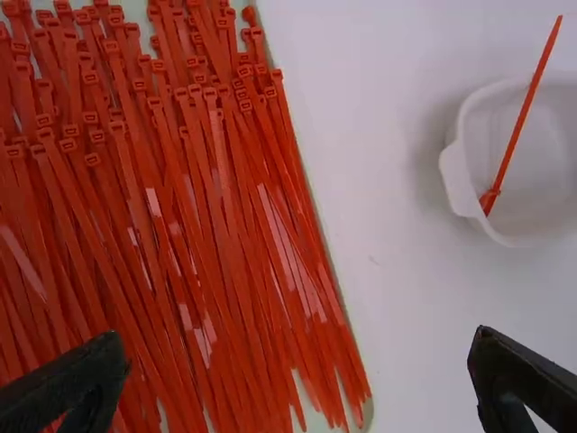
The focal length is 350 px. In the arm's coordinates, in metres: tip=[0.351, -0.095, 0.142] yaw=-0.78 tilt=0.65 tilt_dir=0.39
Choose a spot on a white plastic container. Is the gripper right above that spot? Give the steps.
White plastic container: pixel (534, 211)
Where the gripper would land: (230, 298)
Gap right in the picture ≈ 0.303 m
Gap up in the picture ≈ 0.078 m
Picture right, in the arm's axes = (cos(yaw), sin(yaw)) = (cos(-0.78), sin(-0.78)) = (0.711, -0.703)
Picture up, in the arm's axes = (-sin(yaw), cos(yaw)) = (0.703, 0.711)
Move = gap right × picture right + gap up × picture up = 0.303 × (0.711, -0.703) + 0.078 × (0.703, 0.711) = (0.270, -0.158) m
New position = tip + move = (0.351, -0.095) + (0.270, -0.158) = (0.621, -0.253) m
Distance to move = √(0.270² + (-0.158)²) = 0.313 m
Lined up (within 0.02 m)? 0.313 ≥ 0.02, so no
